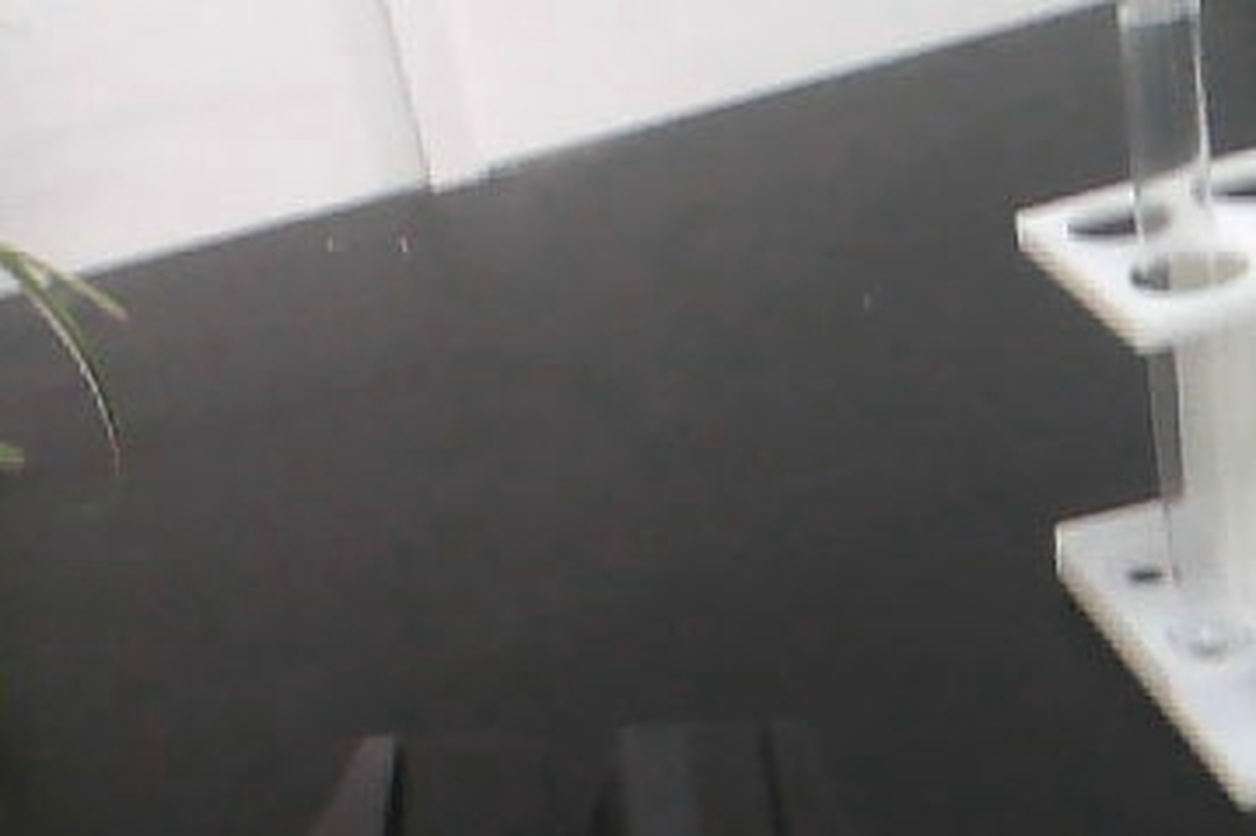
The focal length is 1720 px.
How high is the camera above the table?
The camera is at 24 centimetres.
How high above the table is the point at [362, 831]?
It's 18 centimetres up.
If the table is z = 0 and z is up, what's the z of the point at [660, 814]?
Its height is 18 centimetres.
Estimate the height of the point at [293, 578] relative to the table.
It's 0 centimetres up.
